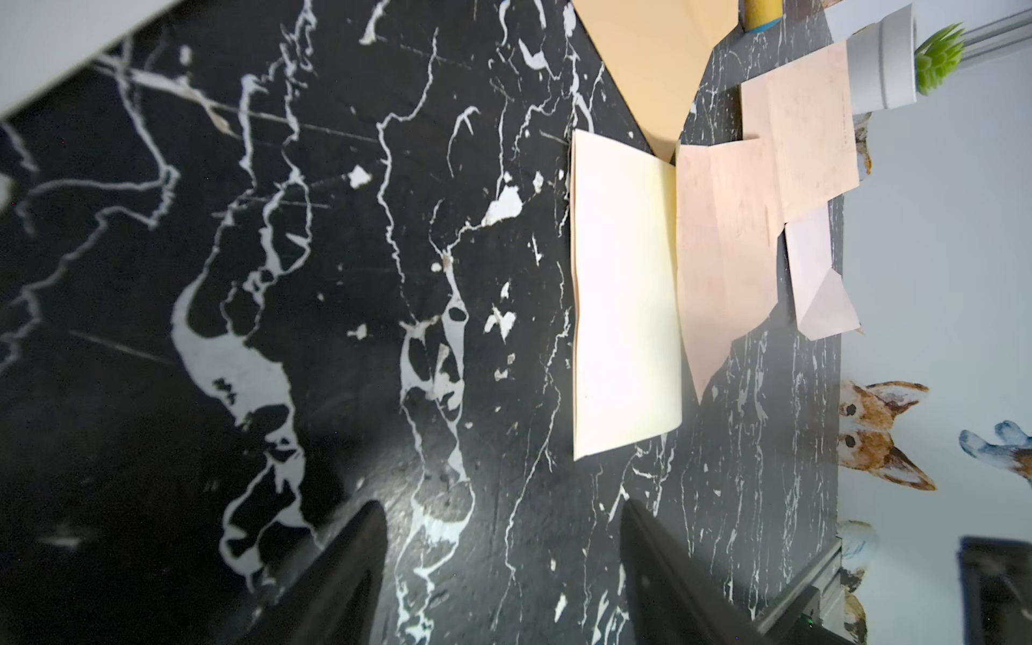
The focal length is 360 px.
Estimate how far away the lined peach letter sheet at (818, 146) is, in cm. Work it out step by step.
Physical size ~ 14.4 cm
Edges: (784, 65), (839, 194)
Size in pixels = sqrt((839 - 784)**2 + (194 - 65)**2) = 140 px
Depth = focal length * physical size / size in pixels = 360 * 14.4 / 140 = 37.0 cm
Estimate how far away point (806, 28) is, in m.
0.449
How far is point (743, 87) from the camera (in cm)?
29.9
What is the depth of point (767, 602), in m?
0.345
